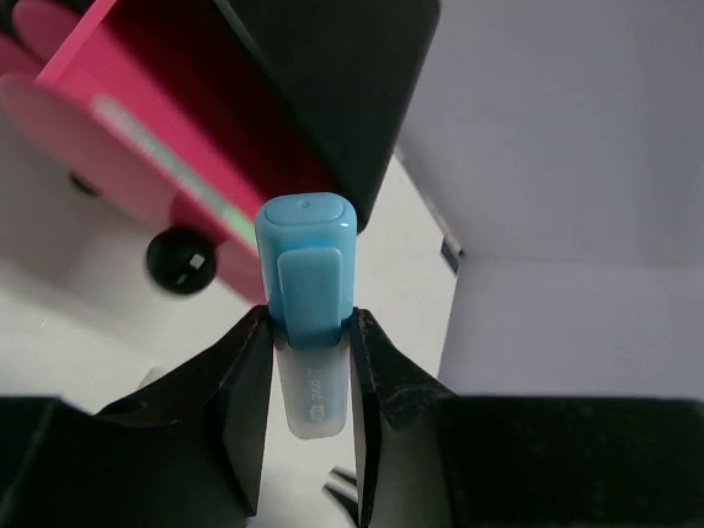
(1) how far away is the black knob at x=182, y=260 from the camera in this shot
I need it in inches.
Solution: Roughly 7.7 in.
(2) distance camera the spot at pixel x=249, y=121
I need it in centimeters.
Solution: About 24.0 cm from the camera.
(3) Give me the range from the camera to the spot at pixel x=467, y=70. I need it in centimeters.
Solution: 58.1 cm, roughly.
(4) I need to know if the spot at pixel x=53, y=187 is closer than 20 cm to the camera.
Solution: No.
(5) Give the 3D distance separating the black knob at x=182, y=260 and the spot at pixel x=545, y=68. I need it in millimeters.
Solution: Straight line: 503 mm.
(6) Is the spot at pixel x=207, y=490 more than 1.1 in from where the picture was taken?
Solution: Yes.
